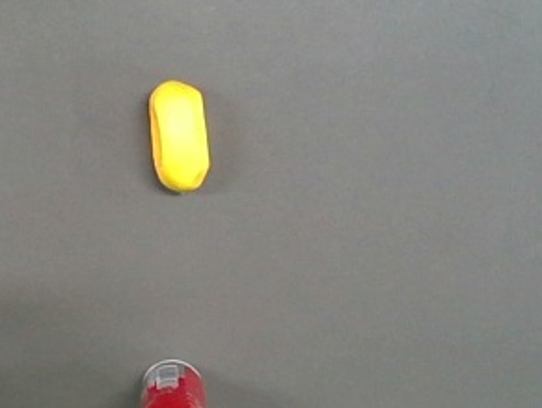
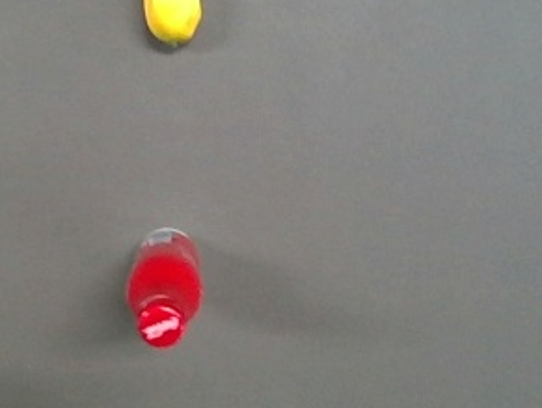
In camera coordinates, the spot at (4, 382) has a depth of 23.1 in.
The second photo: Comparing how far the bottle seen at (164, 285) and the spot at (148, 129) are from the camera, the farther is the spot at (148, 129).
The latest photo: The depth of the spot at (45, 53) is 22.0 in.
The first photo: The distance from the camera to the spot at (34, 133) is 21.8 in.
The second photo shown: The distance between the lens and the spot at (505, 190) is 24.7 in.
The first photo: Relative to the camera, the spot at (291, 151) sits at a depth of 23.3 in.
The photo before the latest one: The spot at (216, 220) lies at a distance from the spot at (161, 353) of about 4.9 in.
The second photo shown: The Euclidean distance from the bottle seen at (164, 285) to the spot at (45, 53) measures 9.3 in.
